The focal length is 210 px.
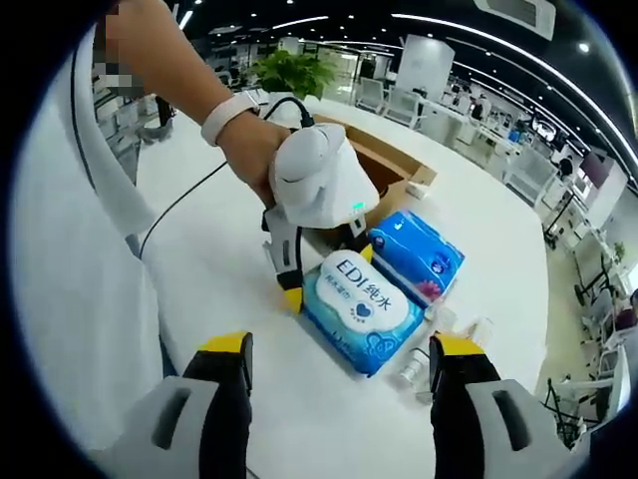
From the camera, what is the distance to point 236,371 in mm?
68

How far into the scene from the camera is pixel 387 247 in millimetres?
280

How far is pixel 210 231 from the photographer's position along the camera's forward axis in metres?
0.326

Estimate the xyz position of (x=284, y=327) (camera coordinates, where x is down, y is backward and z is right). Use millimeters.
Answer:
(105, -241, -60)

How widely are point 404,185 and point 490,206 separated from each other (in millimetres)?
433

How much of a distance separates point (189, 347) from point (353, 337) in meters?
0.205

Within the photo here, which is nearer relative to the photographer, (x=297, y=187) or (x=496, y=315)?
(x=297, y=187)

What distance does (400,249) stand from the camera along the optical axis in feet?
0.898

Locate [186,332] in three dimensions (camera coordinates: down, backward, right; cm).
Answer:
(11.8, -20.7, -19.2)

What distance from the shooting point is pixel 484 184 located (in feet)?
2.146

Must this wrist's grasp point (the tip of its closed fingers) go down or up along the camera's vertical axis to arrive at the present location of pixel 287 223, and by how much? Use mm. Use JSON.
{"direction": "up", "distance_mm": 74}

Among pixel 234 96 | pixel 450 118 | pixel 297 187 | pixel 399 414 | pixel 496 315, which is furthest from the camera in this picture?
pixel 450 118

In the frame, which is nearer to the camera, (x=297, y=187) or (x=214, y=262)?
(x=297, y=187)

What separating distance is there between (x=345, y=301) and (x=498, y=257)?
411 mm

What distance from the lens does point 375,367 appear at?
18.3 centimetres

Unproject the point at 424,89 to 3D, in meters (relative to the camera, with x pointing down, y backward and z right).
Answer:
(-3.545, -3.568, 2.094)

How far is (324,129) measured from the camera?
0.403 ft

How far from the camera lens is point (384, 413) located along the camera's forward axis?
0.179 metres

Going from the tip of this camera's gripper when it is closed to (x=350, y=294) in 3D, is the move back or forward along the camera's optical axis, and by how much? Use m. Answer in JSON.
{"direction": "forward", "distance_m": 0.088}

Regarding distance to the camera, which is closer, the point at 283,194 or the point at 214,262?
the point at 283,194

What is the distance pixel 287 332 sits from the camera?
237 millimetres

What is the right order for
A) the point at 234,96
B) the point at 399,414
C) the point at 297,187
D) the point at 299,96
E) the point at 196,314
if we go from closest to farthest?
1. the point at 297,187
2. the point at 234,96
3. the point at 399,414
4. the point at 196,314
5. the point at 299,96

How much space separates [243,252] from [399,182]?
0.278m

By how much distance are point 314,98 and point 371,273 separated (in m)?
1.438

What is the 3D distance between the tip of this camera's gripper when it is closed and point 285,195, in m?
0.098

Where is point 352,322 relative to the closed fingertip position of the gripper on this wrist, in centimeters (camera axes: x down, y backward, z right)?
(2.4, -7.0, 0.7)

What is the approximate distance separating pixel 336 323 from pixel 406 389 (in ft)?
0.424
